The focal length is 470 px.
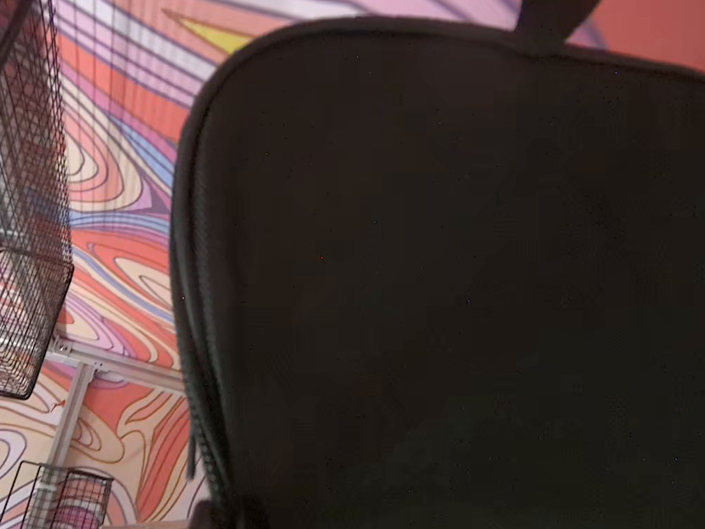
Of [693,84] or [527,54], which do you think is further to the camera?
[693,84]

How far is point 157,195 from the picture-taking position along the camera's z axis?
448 mm

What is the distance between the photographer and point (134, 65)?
0.318m

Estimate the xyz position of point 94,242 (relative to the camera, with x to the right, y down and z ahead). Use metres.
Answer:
(-0.321, -0.025, 0.526)

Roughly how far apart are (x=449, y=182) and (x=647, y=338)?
0.237 feet

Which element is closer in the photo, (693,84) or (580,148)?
(580,148)

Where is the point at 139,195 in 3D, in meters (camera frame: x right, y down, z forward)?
(-0.220, -0.067, 0.446)

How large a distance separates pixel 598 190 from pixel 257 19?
0.221 metres

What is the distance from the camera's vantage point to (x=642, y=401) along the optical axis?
0.157 metres

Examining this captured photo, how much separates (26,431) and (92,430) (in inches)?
4.58

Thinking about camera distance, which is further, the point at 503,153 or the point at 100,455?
the point at 100,455

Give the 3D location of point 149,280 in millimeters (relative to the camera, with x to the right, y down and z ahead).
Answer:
(-278, 22, 599)

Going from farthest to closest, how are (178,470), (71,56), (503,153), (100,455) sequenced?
(178,470) → (100,455) → (71,56) → (503,153)

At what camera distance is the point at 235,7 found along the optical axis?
284 mm

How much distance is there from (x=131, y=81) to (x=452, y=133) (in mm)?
290

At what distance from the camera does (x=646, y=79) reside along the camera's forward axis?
174 millimetres

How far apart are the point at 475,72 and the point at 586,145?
1.59 inches

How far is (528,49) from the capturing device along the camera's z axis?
0.509 feet

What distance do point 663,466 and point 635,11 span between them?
0.745 feet

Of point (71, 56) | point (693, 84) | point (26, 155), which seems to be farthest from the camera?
point (26, 155)

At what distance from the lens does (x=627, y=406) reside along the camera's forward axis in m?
0.155

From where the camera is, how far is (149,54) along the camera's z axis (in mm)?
309

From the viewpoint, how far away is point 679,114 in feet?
0.584
